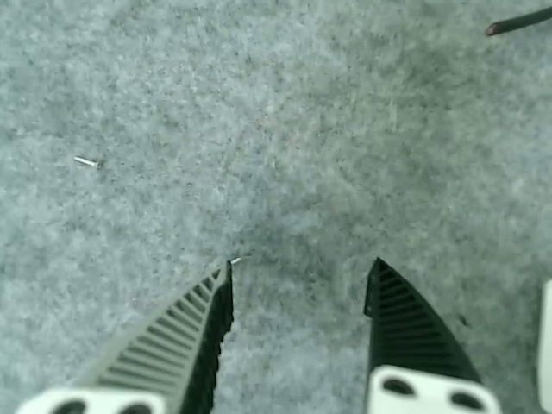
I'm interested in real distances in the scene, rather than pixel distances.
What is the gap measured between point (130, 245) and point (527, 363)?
14.1 cm

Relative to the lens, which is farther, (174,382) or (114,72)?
(114,72)

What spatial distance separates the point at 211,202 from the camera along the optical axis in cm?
12.3

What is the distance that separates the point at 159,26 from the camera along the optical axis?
118 mm

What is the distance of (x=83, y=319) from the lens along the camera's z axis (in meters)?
0.124

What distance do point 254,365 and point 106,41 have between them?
110 mm

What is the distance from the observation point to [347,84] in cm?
12.0

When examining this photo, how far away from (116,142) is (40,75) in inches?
1.16

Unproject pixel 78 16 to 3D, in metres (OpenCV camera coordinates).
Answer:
(-0.058, -0.057, 0.116)

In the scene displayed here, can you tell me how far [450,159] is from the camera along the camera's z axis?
12.4cm

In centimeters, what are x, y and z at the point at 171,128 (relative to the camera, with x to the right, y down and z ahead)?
(-3.2, -2.5, 12.1)

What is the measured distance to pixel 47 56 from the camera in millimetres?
117

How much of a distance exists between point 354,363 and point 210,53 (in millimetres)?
108

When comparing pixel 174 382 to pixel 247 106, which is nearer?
pixel 174 382

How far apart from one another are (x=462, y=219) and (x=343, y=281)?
0.044 meters

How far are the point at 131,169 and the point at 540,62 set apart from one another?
5.17 inches

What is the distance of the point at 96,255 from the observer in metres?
0.123

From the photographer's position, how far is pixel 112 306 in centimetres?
12.4

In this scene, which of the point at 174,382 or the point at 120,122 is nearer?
the point at 174,382

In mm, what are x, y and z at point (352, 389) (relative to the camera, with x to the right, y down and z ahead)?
(26, 60, 130)

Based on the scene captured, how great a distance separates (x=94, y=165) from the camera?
4.76 inches
